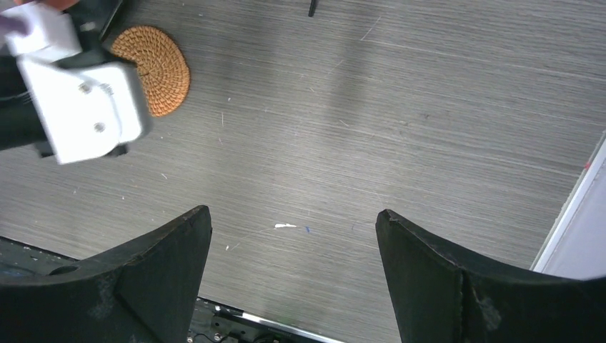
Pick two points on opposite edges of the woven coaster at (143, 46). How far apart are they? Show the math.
Real size ≈ 9.6 cm
Opposite edges: (131, 27), (179, 104)
Size in pixels = √((179 - 131)² + (104 - 27)²) = 91 px
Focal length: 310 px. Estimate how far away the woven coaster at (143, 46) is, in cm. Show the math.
Distance = focal length × real size / size in pixels = 310 × 9.6 / 91 = 32.7 cm
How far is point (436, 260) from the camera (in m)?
0.085
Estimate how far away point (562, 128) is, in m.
0.298
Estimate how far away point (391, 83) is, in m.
0.314
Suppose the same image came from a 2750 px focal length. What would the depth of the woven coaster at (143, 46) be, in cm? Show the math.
Distance = focal length × real size / size in pixels = 2750 × 9.6 / 91 = 290.1 cm
